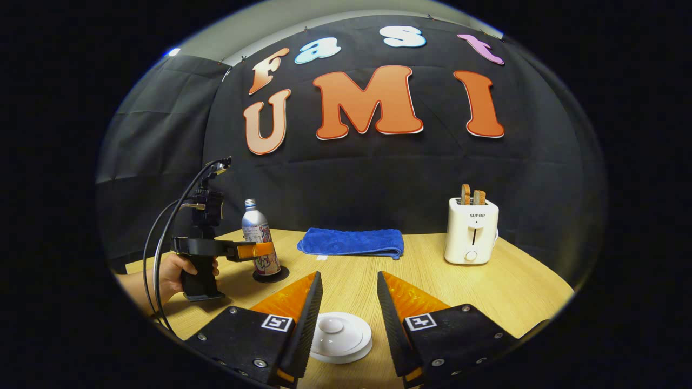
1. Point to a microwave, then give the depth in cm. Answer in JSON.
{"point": null, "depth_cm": null}
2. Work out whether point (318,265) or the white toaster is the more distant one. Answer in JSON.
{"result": "point (318,265)"}
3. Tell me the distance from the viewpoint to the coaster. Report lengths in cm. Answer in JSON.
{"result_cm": 36}
